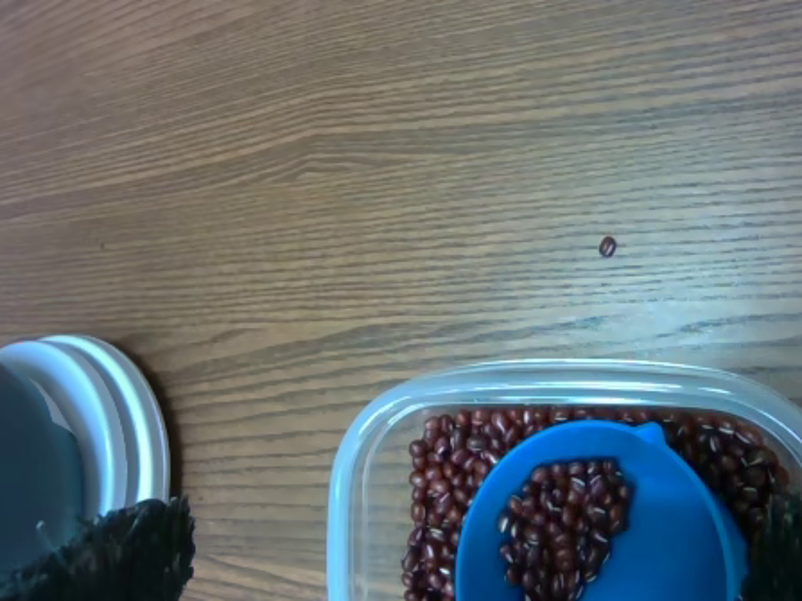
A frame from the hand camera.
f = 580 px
Operator: How far is the bowl @ (13, 456) in front of your fingers, counting only the direction they point? Roughly is fine.
Robot: The bowl @ (13, 456): 128 mm.
Operator: Along the line the hand is pointing, how far ahead of the fingertips does the blue scoop @ (659, 594) lie? Roughly is fine.
Robot: 67 mm along the approach axis.
Operator: how far should the hand go to the side and up or down to be in front of the blue scoop @ (659, 594)
Roughly is fine.
Robot: Needs 60 mm to the right and 93 mm down to point at the blue scoop @ (659, 594).
